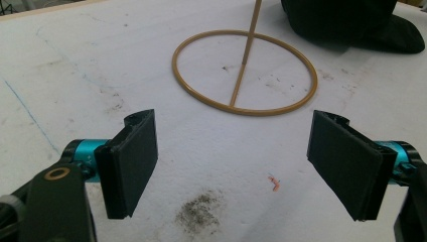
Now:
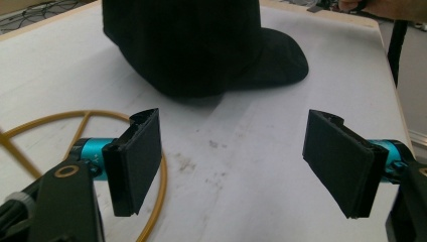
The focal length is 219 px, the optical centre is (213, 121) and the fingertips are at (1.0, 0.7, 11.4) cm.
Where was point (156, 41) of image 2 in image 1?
out of view
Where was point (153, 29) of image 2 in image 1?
out of view
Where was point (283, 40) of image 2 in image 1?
[404, 21]
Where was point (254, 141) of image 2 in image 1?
[376, 77]
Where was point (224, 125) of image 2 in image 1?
[351, 63]
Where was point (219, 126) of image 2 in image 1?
[347, 63]
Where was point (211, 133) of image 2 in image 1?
[342, 65]
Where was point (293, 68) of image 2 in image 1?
[412, 41]
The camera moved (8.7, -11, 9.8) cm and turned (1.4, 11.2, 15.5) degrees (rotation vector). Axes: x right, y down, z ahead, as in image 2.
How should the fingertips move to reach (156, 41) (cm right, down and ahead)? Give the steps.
In image 1: out of view, so can't triangulate
Depth ≈ 19.0 cm
Right of the camera = (x - centre x) × depth / focal length = (156 - 213) × 19.0 / 219 = -4.9 cm
Down from the camera = (y - centre y) × depth / focal length = (41 - 121) × 19.0 / 219 = -6.9 cm
Offset = (right, down, depth) - fingertips = (-4.9, -6.9, 19.0) - (1.0, 0.7, 11.4) = (-5.9, -7.6, 7.6) cm
Between the fingers? no
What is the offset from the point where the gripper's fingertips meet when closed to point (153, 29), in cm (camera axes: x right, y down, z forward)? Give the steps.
In image 1: out of view, so can't triangulate
Depth ≈ 18.4 cm
Right of the camera = (x - centre x) × depth / focal length = (153 - 213) × 18.4 / 219 = -5.0 cm
Down from the camera = (y - centre y) × depth / focal length = (29 - 121) × 18.4 / 219 = -7.7 cm
Offset = (right, down, depth) - fingertips = (-5.0, -7.7, 18.4) - (1.0, 0.7, 11.4) = (-6.0, -8.4, 7.0) cm
Between the fingers? no
